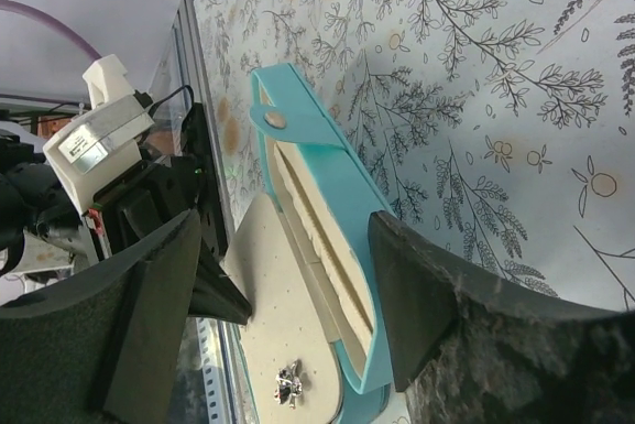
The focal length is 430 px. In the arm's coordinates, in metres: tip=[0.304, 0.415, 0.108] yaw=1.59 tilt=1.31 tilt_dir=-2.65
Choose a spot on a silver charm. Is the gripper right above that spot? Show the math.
Silver charm: at (288, 390)
Where the gripper would land: (346, 219)
Offset right in the image ≈ -0.101 m
Offset up in the image ≈ -0.095 m
Image right, in the arm's axes = (cos(yaw), sin(yaw)) = (cos(1.59), sin(1.59)) = (-0.019, 1.000)
Image up, in the arm's axes = (-sin(yaw), cos(yaw)) = (-1.000, -0.019)
Move = offset right * image right + offset up * image up = -0.101 * (-0.019, 1.000) + (-0.095) * (-1.000, -0.019) = (0.097, -0.099) m
Goal = tip + move = (0.304, 0.415) + (0.097, -0.099) = (0.401, 0.316) m
Length of the move = sqrt(0.097^2 + (-0.099)^2) = 0.139 m
Lined up (within 0.02 m)? 0.139 >= 0.02, so no
